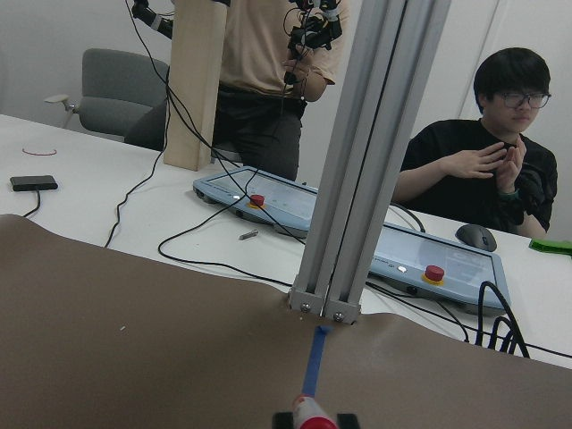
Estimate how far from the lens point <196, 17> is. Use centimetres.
93.0 cm or so.

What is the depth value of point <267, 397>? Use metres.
0.310 m, roughly.

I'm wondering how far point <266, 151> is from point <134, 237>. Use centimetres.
About 63.8 cm, straight-line.

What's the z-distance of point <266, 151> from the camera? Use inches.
I'd estimate 49.8 in.

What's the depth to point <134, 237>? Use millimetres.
Looks like 705 mm.

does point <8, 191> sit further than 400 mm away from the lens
Yes.

